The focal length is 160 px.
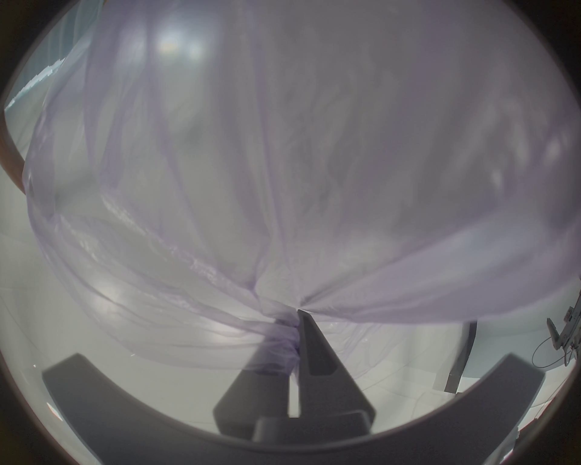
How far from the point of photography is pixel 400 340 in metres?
0.279

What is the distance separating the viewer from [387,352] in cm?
25.7
